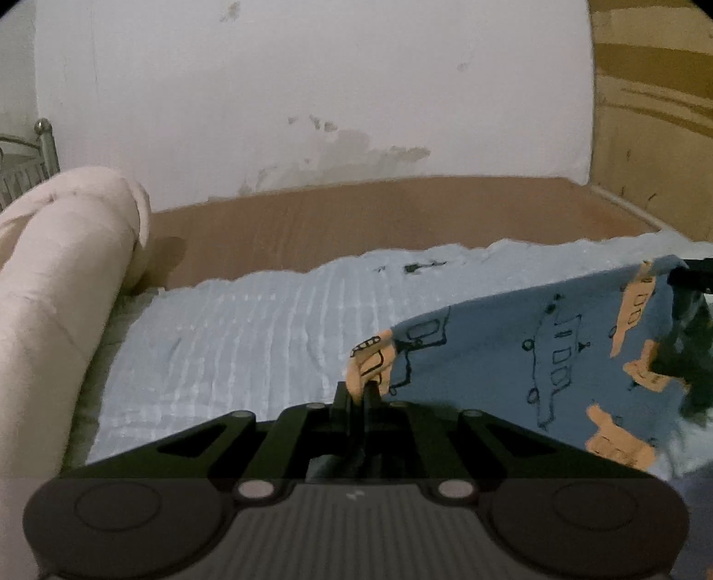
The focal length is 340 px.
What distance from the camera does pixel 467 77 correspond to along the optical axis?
3.322ft

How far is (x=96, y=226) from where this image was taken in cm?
39.8

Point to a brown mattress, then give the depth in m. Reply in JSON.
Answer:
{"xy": [381, 219], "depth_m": 0.804}

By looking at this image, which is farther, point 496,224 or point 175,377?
point 496,224

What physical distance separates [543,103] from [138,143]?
1.58 meters

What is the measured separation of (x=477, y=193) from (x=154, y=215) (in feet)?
3.84

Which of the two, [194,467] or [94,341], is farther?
[94,341]

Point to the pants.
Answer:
(528, 357)

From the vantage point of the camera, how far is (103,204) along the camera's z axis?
44.6 centimetres

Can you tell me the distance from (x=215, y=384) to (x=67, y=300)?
200 mm

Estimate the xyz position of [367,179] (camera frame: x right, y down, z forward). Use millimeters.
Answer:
(40, -402, 1200)

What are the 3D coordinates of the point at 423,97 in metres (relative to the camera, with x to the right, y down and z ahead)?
(0.233, -0.682, 1.053)

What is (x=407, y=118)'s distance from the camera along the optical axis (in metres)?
1.09

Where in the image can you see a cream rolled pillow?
[55, 275]

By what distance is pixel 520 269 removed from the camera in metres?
0.43

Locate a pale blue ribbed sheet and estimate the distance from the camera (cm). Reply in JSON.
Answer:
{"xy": [244, 330], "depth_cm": 37.3}

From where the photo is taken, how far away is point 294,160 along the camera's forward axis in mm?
1153

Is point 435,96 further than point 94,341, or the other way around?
point 435,96

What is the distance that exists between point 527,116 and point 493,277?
3.450 ft

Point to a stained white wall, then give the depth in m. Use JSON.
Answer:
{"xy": [308, 91], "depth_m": 1.026}

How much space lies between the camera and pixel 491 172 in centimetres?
120.1

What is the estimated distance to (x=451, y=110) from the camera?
1078 millimetres
